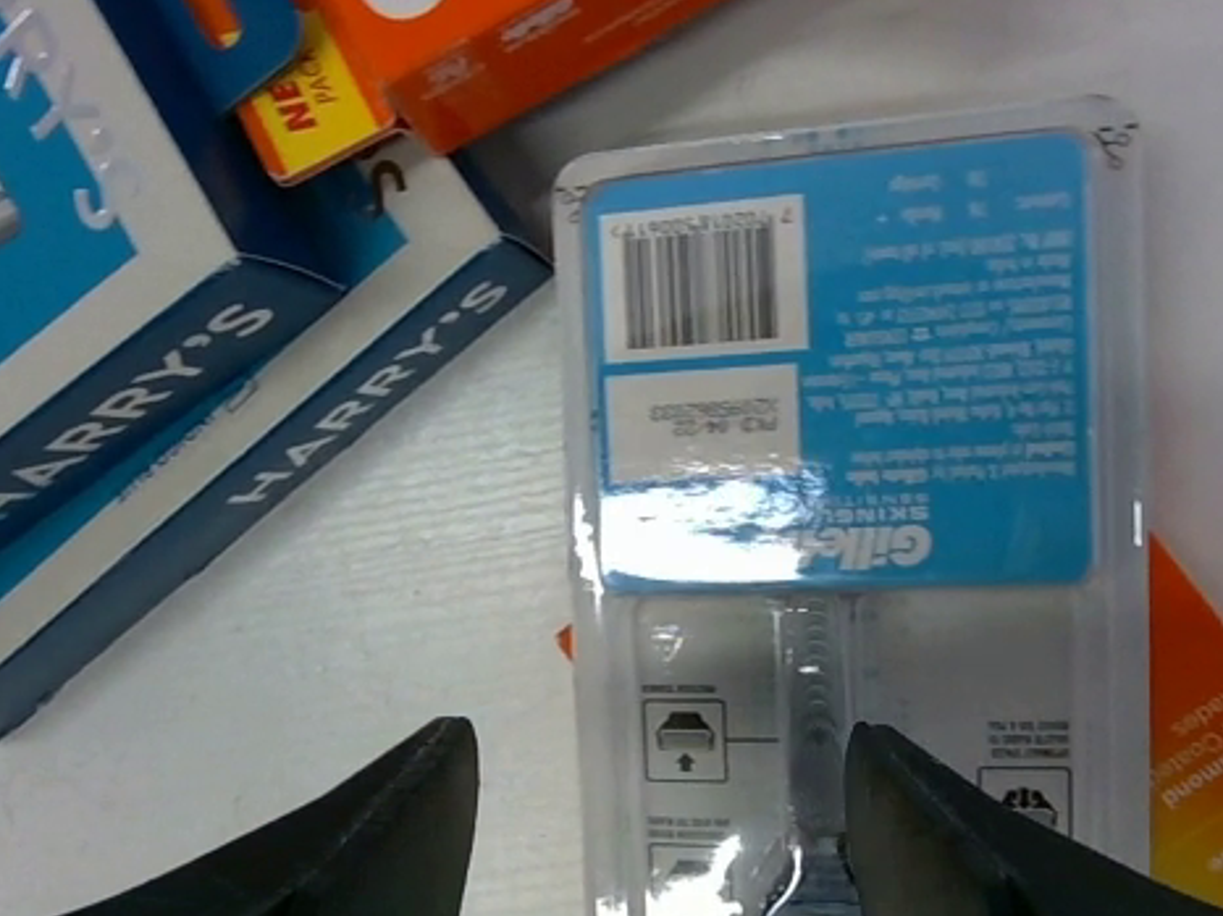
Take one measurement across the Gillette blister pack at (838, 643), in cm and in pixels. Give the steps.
True size ~ 10.4 cm
Endpoints: (578, 655), (1147, 629)
Size in the image = sqrt((1147 - 578)**2 + (655 - 629)**2) = 570 px
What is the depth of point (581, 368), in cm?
18.8
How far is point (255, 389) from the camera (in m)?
0.203
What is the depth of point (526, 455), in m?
0.228
